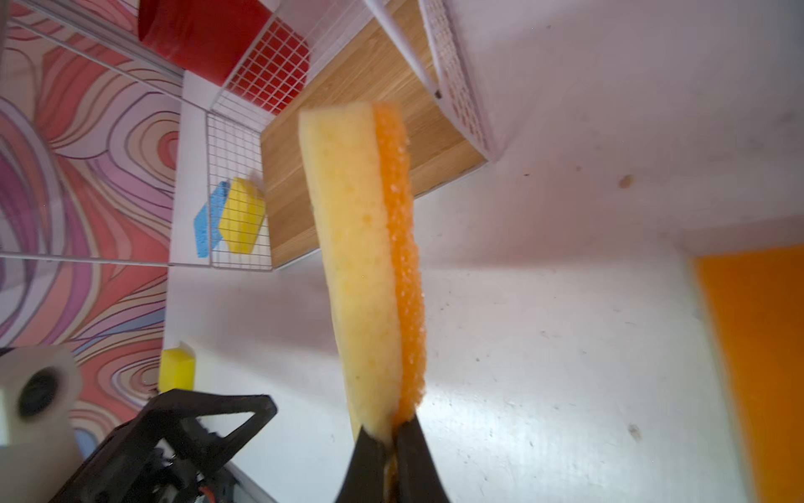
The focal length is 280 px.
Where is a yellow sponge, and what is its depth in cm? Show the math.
Position in the image: (244, 210)
Endpoints: (231, 251), (253, 183)
Size in pixels = sqrt((253 - 231)^2 + (251 - 183)^2) = 71 px
Actual size: about 9.7 cm
Distance from the camera = focal length * actual size / size in pixels = 280 * 9.7 / 71 = 38.3 cm
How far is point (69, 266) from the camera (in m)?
0.561
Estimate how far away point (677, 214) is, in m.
0.157
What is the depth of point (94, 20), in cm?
57.2
